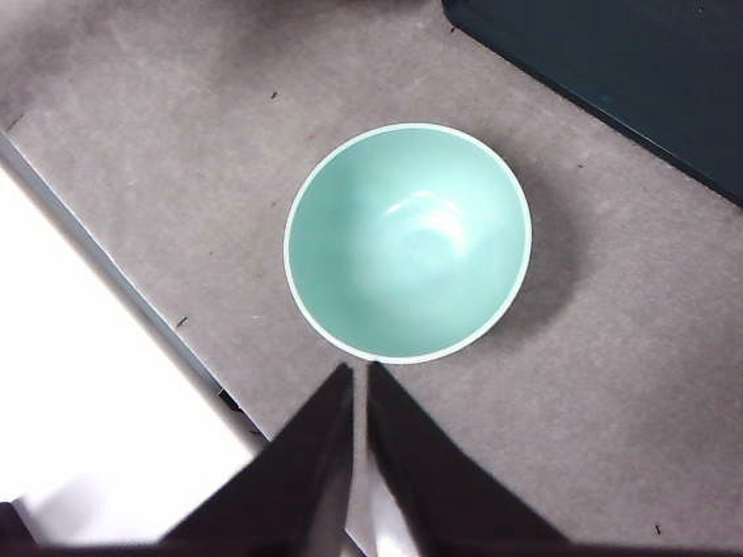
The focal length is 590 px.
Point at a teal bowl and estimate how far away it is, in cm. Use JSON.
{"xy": [407, 242], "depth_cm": 33.5}
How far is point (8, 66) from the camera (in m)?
0.472
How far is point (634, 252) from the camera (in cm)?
30.6
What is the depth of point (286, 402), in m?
0.333
